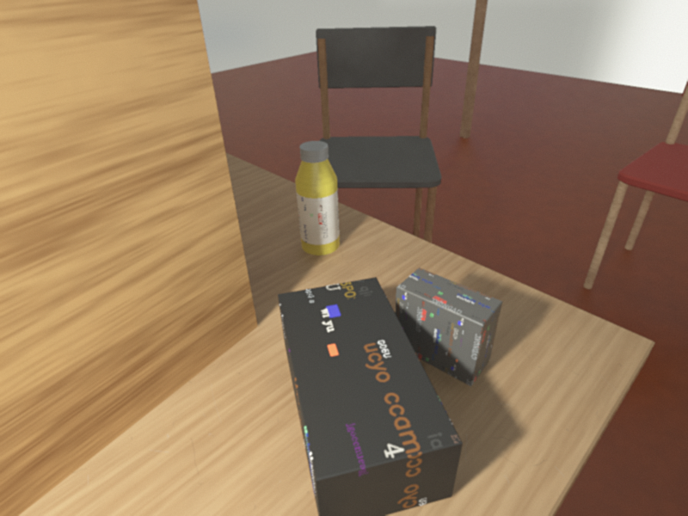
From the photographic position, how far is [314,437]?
0.877 ft

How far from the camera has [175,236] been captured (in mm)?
325

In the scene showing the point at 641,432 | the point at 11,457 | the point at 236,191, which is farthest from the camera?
the point at 641,432

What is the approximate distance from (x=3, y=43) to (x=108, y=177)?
0.082 m

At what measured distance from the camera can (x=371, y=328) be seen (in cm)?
34.2

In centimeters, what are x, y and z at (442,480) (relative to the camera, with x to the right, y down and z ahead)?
(6.1, 13.8, 28.0)

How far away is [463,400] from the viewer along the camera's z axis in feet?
1.179

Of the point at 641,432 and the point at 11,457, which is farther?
the point at 641,432

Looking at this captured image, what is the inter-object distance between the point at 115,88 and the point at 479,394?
0.334 metres

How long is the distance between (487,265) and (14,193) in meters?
1.775

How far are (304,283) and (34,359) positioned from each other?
0.265m

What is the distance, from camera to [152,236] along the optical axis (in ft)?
1.015

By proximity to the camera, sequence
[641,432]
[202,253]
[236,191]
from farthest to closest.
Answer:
[641,432] → [236,191] → [202,253]

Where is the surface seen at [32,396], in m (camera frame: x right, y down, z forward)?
(-0.191, 0.084, 0.276)

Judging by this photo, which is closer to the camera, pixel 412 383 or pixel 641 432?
pixel 412 383

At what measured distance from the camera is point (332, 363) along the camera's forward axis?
31.4cm

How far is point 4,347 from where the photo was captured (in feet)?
0.835

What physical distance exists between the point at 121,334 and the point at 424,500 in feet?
0.759

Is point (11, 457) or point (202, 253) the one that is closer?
point (11, 457)

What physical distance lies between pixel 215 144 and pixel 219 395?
0.200 m

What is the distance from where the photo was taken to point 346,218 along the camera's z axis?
60.5 centimetres

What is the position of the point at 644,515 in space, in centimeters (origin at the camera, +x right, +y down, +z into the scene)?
(68.3, 58.5, 102.6)

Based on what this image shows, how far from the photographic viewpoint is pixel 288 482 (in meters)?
0.308
